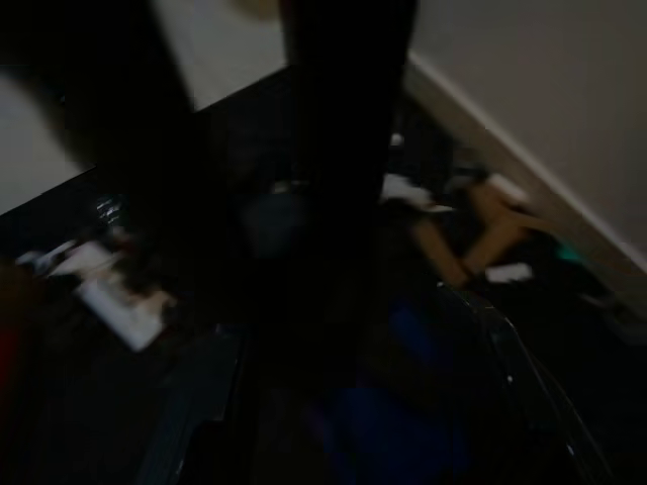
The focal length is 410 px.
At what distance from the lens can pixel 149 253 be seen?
0.723 meters

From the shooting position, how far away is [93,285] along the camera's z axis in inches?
28.71

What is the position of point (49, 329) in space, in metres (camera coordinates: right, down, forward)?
(-0.448, 0.141, 0.649)

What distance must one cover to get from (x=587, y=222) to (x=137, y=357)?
0.812m

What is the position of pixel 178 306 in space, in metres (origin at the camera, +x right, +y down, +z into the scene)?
(-0.248, 0.107, 0.683)

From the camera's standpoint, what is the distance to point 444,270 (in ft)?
2.397

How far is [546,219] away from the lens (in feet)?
2.529

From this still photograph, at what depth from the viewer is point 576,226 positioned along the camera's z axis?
0.721 meters

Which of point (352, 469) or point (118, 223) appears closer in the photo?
point (352, 469)

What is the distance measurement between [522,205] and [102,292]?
2.646 feet

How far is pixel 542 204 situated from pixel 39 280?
3.065 feet

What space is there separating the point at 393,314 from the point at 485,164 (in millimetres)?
376

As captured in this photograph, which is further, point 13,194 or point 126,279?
point 13,194

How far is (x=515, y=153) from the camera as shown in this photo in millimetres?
751

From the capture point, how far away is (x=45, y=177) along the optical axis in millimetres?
854

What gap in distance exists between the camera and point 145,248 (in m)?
0.727

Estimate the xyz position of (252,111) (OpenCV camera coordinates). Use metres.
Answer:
(-0.162, -0.296, 0.904)

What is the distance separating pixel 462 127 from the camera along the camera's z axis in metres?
0.830

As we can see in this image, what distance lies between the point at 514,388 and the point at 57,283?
844 mm

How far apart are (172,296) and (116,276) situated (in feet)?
0.372

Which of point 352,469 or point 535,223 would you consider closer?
point 352,469
